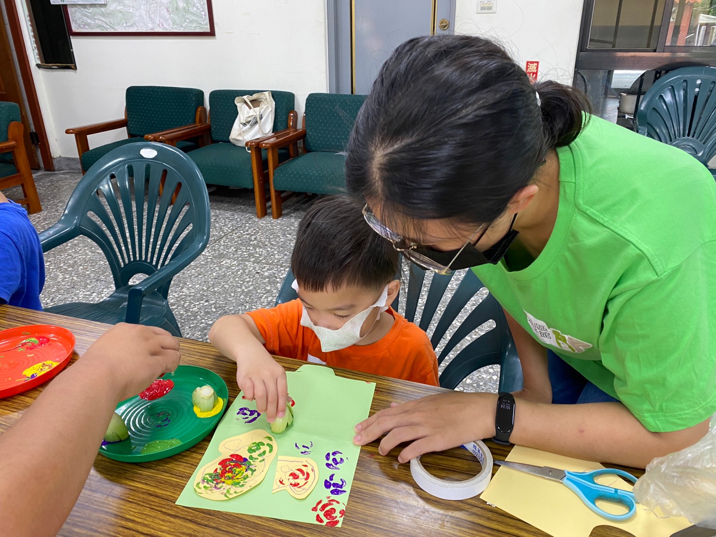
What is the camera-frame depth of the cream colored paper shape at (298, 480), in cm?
66.8
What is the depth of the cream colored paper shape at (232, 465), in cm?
68.5
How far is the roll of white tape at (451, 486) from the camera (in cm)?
63.3
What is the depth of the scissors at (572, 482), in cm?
64.0
